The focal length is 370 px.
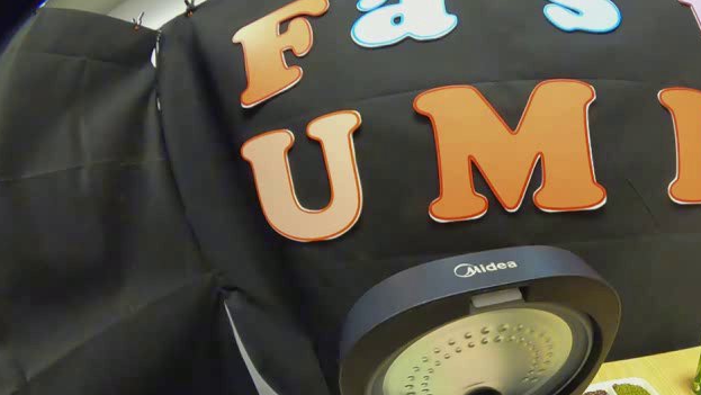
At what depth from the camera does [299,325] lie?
95.6 cm

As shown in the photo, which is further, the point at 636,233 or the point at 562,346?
the point at 636,233

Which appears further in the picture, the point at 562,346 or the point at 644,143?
the point at 644,143

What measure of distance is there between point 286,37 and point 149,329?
2.746 feet

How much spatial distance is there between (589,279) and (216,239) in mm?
924

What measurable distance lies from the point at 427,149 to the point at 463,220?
0.182 m

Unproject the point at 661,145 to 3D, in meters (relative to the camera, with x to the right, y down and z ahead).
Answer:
(0.599, -0.171, 0.528)

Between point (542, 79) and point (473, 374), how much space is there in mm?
648

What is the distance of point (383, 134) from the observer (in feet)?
2.496

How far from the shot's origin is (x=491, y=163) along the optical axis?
2.201 feet

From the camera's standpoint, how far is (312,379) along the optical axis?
3.166ft

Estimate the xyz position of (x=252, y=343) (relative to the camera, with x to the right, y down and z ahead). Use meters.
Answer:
(-0.309, 0.457, 0.952)

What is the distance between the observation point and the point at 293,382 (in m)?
0.962

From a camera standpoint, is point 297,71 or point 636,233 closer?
point 636,233

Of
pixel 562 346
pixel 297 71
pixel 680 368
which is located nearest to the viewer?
pixel 562 346

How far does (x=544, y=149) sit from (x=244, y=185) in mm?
721

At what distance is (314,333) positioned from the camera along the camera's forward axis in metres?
0.921

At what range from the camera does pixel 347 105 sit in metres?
0.793

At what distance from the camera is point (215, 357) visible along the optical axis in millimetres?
835

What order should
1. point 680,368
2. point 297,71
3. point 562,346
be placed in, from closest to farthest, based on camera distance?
point 562,346, point 680,368, point 297,71

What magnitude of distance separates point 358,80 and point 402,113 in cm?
14.2

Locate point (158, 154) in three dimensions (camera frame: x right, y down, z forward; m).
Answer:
(-0.541, -0.167, 0.904)

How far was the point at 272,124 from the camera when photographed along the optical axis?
874 mm
